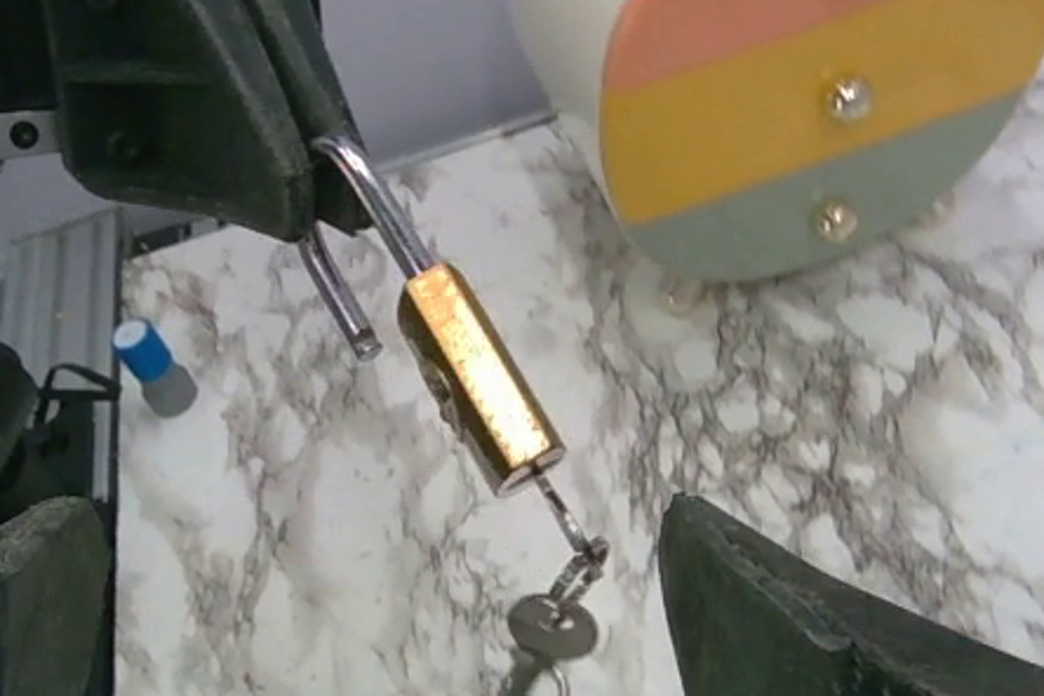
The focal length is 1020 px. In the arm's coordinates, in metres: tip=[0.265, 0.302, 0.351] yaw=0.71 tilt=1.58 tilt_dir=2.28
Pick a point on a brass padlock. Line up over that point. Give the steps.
Brass padlock: pixel (476, 375)
Where the gripper would land: below the picture
Error right in the picture ≈ 0.017 m
Error up in the picture ≈ 0.013 m
Picture right, in the arm's axes = (cos(yaw), sin(yaw)) = (cos(0.71), sin(0.71)) = (0.758, 0.652)
Picture up, in the arm's axes = (-sin(yaw), cos(yaw)) = (-0.652, 0.758)
Move = error right × picture right + error up × picture up = 0.017 × (0.758, 0.652) + 0.013 × (-0.652, 0.758) = (0.004, 0.021) m
Goal = tip + move = (0.265, 0.302) + (0.004, 0.021) = (0.269, 0.323) m
Distance to move = √(0.004² + 0.021²) = 0.021 m
Lined up before the move (within 0.02 m)? 0.021 ≥ 0.02, so no
